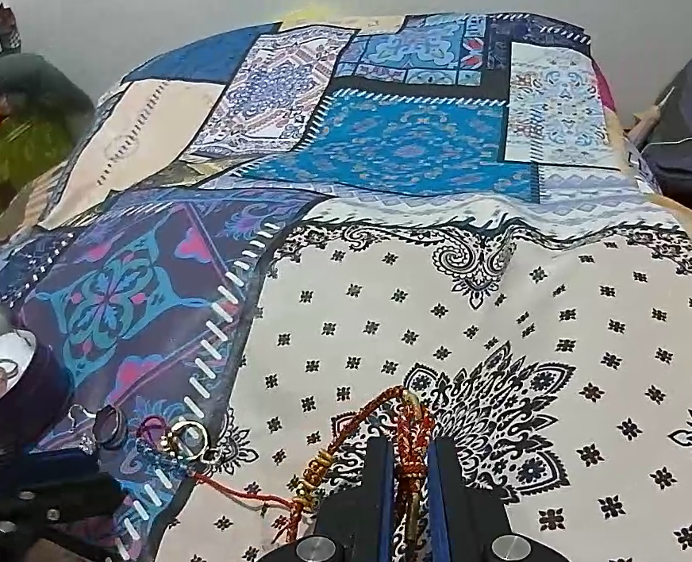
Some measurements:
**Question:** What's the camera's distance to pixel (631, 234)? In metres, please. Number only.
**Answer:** 0.209

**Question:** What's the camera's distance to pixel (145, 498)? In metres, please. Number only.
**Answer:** 0.188

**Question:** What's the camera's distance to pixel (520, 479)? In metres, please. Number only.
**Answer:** 0.118

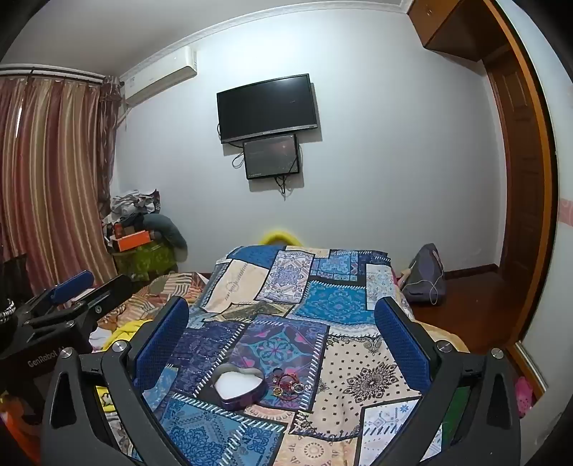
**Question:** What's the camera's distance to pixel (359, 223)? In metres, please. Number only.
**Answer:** 1.571

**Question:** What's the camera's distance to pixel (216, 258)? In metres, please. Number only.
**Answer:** 1.893

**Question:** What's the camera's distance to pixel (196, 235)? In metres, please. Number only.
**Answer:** 1.871

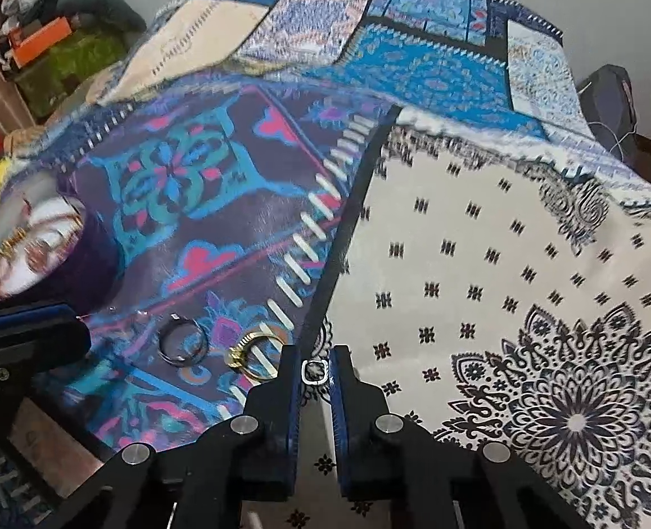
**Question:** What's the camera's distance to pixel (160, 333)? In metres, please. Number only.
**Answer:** 0.139

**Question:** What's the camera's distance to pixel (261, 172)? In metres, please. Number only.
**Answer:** 0.163

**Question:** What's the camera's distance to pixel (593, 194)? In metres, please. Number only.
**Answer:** 0.146

